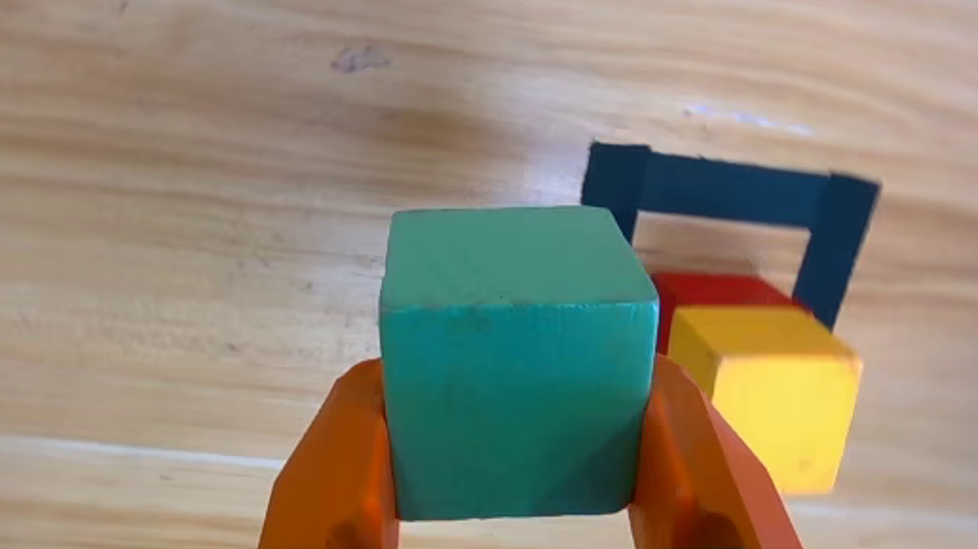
Q1. If the robot clears objects from right to left in the image, which does it pick first, the green block near [515, 310] or the yellow cube near [781, 380]?
A1. the yellow cube

Q2. In a left-right flipped copy of this picture, which side would the green block near [515, 310] be on relative to the yellow cube near [781, 380], right or left?
A2. right

Q3. If the two objects were slid sideways until they lined up along the camera's line of sight, which would block the other from view, the green block near [515, 310] or the yellow cube near [781, 380]?
A3. the green block

